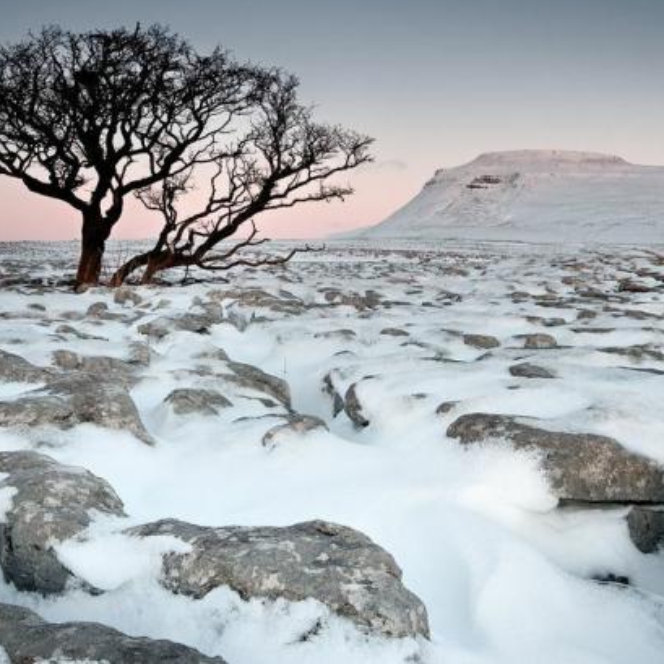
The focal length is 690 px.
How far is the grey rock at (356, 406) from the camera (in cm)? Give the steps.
Edge pixels: (349, 385), (364, 428)
Actual span ≈ 30.2 cm
Span in pixels = √((364 − 349)² + (428 − 385)²) = 46 px
Depth = focal length × actual span ÷ span in pixels = 690 × 30.2 ÷ 46 = 453.0 cm
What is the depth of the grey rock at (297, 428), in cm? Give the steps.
Edge pixels: (260, 442), (323, 420)
Actual span ≈ 36.7 cm
Span in pixels = √((323 − 260)² + (442 − 420)²) = 67 px
Depth = focal length × actual span ÷ span in pixels = 690 × 36.7 ÷ 67 = 378.0 cm
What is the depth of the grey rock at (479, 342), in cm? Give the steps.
Edge pixels: (462, 340), (500, 343)
Actual span ≈ 36.6 cm
Span in pixels = √((500 − 462)² + (343 − 340)²) = 38 px
Depth = focal length × actual span ÷ span in pixels = 690 × 36.6 ÷ 38 = 664.6 cm
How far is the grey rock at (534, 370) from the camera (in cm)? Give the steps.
Edge pixels: (508, 369), (555, 374)
Actual span ≈ 33.2 cm
Span in pixels = √((555 − 508)² + (374 − 369)²) = 47 px
Depth = focal length × actual span ÷ span in pixels = 690 × 33.2 ÷ 47 = 487.4 cm
